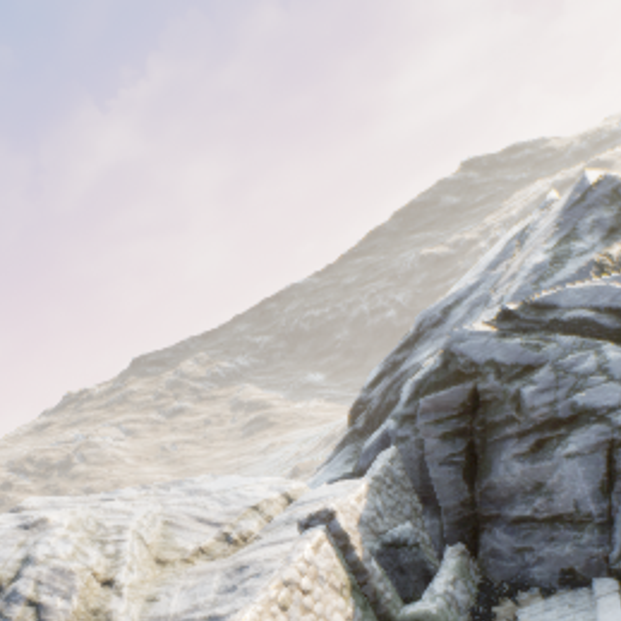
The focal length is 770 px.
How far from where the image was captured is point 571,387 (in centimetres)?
1390

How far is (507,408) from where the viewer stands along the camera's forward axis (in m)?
14.8

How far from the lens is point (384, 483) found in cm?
1617

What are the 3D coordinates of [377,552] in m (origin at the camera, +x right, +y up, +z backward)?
(1.18, -4.40, -13.53)

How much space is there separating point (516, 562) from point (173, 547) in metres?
8.27

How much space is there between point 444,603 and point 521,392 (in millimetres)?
4041

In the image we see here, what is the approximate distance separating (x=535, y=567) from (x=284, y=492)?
842cm

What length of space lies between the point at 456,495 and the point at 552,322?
374 centimetres

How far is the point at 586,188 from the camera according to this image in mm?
22368

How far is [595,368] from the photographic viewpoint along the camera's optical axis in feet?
46.0

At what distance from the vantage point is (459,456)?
1567 cm

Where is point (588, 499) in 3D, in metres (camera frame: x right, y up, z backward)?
(4.42, -3.19, -12.93)

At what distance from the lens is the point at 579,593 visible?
1271cm

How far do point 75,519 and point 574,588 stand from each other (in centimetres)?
1206

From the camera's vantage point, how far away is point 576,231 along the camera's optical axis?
2131 cm

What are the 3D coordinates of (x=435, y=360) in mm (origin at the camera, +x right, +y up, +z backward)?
(2553, -1236, -17119)

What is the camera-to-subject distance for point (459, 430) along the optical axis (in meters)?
15.8
